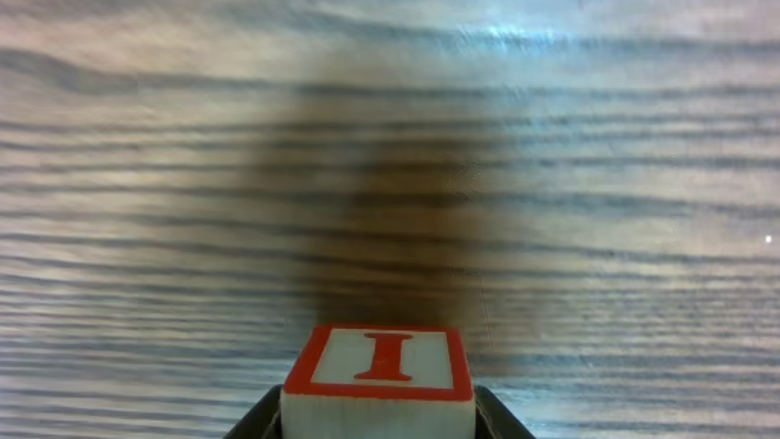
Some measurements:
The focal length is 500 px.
EE-frame vertical error the block: Up 1.5 cm.
camera range to the block: 7.8 cm.
